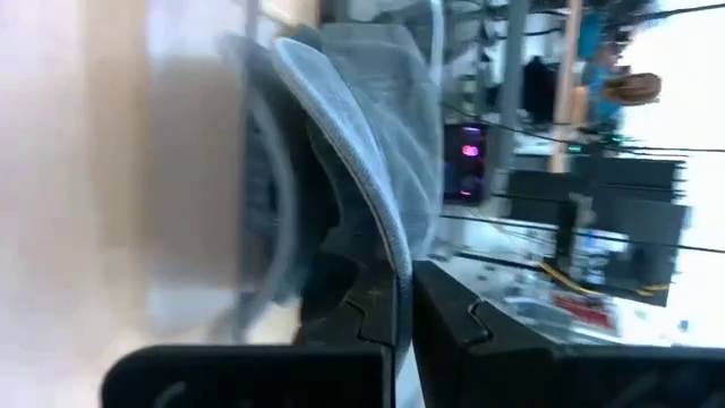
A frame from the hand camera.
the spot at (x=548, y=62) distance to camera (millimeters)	2541
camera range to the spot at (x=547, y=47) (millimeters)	2631
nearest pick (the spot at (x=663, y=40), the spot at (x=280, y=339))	spot at (x=280, y=339)
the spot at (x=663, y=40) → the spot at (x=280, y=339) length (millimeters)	3525
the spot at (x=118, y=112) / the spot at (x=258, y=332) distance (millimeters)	177
